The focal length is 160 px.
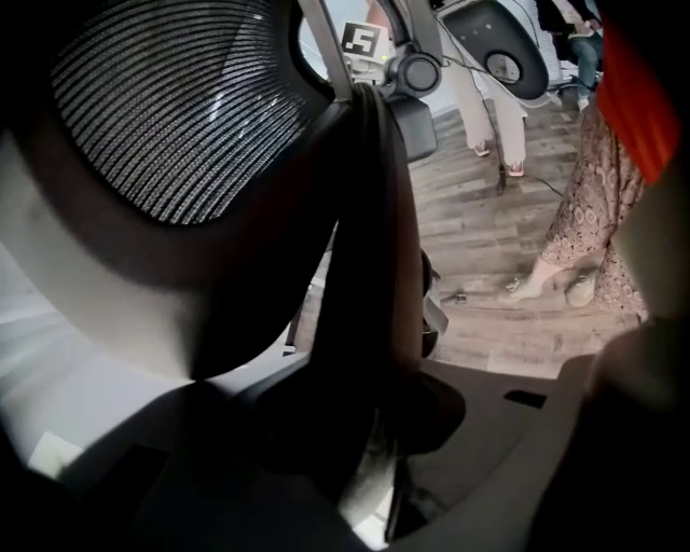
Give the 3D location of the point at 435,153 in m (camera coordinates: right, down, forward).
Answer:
(0.795, -1.080, 1.134)

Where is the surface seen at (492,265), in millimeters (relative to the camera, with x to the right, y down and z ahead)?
(772, -50, 684)

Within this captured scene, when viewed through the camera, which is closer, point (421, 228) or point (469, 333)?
point (469, 333)

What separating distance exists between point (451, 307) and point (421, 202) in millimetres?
828

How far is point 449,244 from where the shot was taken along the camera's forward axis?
904mm

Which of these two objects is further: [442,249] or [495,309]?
[442,249]

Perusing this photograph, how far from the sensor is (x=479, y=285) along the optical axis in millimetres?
715

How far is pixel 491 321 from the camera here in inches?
24.48

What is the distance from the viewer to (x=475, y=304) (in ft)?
2.309

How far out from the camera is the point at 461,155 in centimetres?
93.5

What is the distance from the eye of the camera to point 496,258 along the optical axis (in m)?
0.675

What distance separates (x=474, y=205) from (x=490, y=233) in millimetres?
225

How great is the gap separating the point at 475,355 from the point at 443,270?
0.505m

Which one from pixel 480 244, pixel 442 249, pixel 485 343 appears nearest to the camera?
pixel 485 343

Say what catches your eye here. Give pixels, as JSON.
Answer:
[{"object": "mesh", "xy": [183, 108]}]

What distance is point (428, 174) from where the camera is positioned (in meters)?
1.146

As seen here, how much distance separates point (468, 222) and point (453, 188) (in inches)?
12.75

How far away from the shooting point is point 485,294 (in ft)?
2.226
